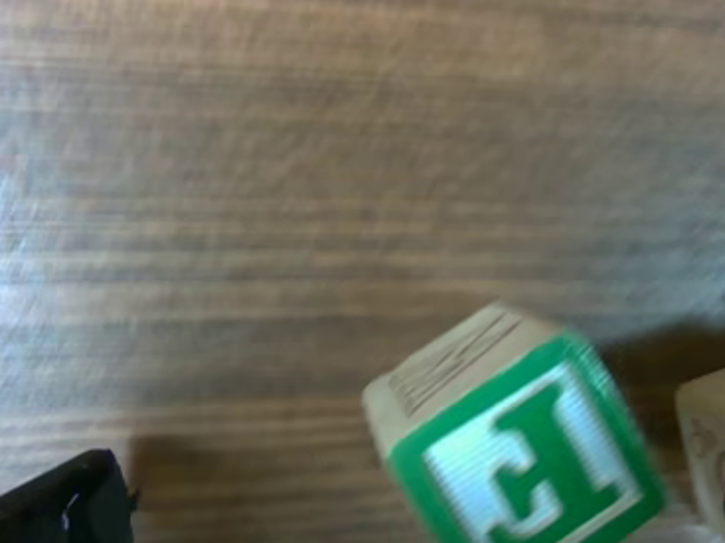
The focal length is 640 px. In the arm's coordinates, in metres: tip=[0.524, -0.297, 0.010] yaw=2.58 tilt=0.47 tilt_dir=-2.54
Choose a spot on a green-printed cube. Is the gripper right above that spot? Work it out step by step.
Green-printed cube: at (508, 441)
Where the gripper would land: (430, 484)
Gap right in the image ~ 0.007 m
Gap up in the image ~ 0.011 m
Image right, in the arm's axes = (cos(yaw), sin(yaw)) = (cos(2.58), sin(2.58)) = (-0.846, 0.533)
Image up, in the arm's axes = (-sin(yaw), cos(yaw)) = (-0.533, -0.846)
Move = gap right * image right + gap up * image up = 0.007 * (-0.846, 0.533) + 0.011 * (-0.533, -0.846) = (-0.012, -0.006) m
New position = tip + move = (0.524, -0.297) + (-0.012, -0.006) = (0.512, -0.303) m
Length of the move = sqrt((-0.012)**2 + (-0.006)**2) = 0.013 m
Lined up (within 0.02 m)? 0.013 < 0.02, so yes
